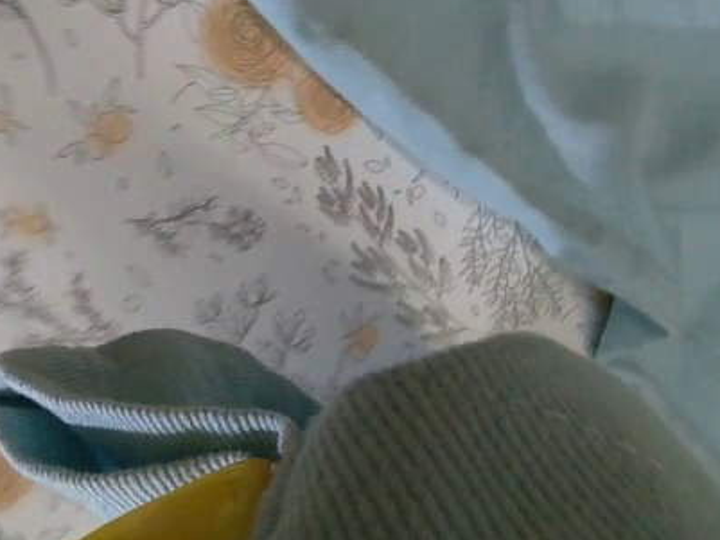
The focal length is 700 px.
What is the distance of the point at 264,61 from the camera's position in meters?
0.274

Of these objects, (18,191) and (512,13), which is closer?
(18,191)

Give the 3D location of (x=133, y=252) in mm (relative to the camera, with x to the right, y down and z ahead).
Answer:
(-89, -7, 267)

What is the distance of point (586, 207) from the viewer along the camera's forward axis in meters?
0.344

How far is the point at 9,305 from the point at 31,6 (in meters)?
0.111

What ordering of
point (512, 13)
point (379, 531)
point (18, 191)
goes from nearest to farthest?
point (379, 531) → point (18, 191) → point (512, 13)

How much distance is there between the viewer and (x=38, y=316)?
257 mm

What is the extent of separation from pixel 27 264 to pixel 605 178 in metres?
0.263

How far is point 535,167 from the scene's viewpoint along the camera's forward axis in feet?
1.084

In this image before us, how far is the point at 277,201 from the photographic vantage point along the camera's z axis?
286 millimetres

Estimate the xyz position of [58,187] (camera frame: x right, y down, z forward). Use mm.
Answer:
(-113, -31, 252)

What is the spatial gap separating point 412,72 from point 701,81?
15.8 cm

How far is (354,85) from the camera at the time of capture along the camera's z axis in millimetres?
284

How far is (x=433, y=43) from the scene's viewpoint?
0.300m

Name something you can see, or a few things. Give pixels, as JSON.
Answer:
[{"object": "folded cuff", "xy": [135, 413]}]

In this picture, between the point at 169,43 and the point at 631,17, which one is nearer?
the point at 169,43

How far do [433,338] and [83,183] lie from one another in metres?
0.167

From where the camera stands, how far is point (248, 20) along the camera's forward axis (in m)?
0.269
